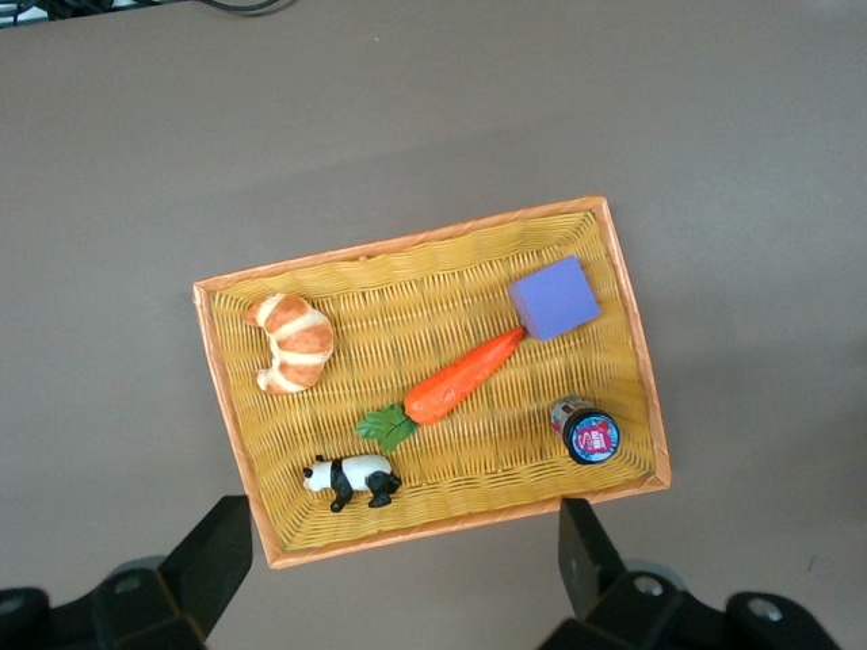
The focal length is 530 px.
How far across, left or right, is the orange-yellow tray at (228, 406) from the jaws (cm)?
18.9 cm to the left
Give me the side offset to the small jar at (585, 434), measured from the fingertips. (in cm)
14.1 cm to the right
How far is the small jar at (585, 434) beyond where the jaws currently end, along the gripper axis (cm)?
29.7 cm
How far must the end effector move forward until its tips are level with the orange-yellow tray at (228, 406) (cm)?
33.1 cm
